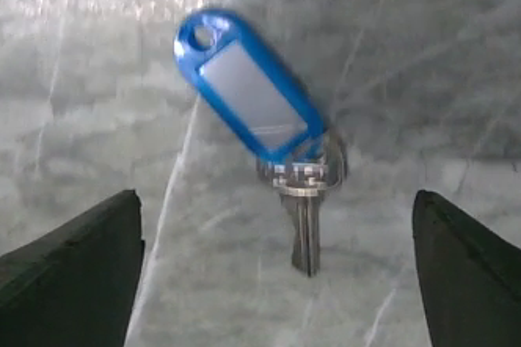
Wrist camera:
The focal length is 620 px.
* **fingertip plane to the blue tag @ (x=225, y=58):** 0.03 m
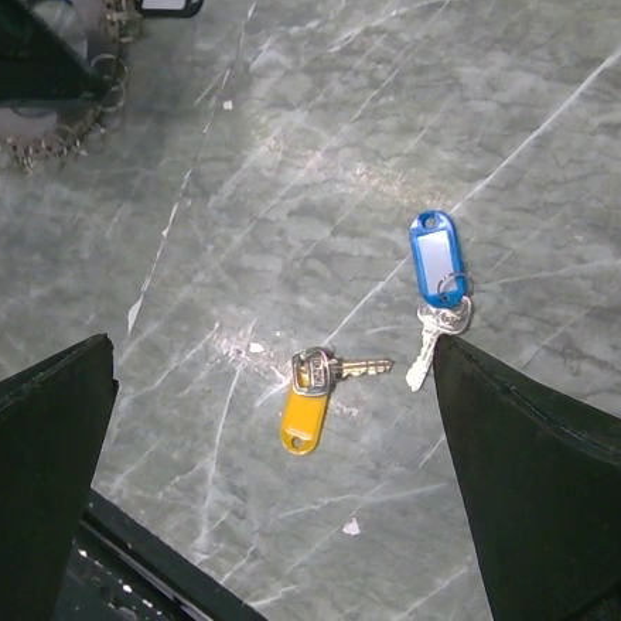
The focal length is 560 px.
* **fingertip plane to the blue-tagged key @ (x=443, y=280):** 0.09 m
